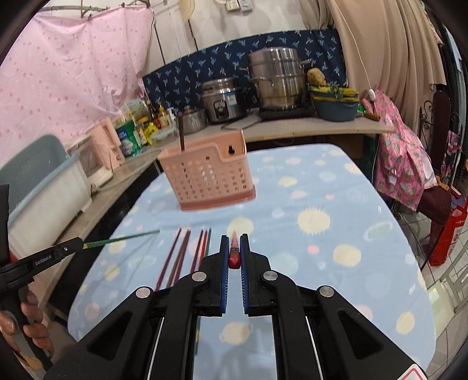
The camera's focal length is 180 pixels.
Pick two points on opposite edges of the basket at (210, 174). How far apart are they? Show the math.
True span ≈ 16.0 cm
Edge pixels: (198, 138), (215, 206)
Span in pixels = √((215 - 198)² + (206 - 138)²) = 70 px
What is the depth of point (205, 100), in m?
0.905
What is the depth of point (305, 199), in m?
0.359
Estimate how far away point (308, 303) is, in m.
0.060
